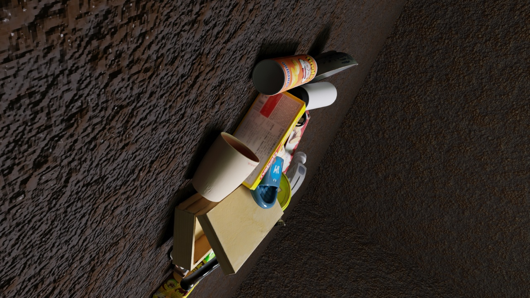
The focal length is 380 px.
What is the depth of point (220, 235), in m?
0.715
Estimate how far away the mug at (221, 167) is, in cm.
68.0
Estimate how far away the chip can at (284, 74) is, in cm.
73.9
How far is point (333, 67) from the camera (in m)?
0.957
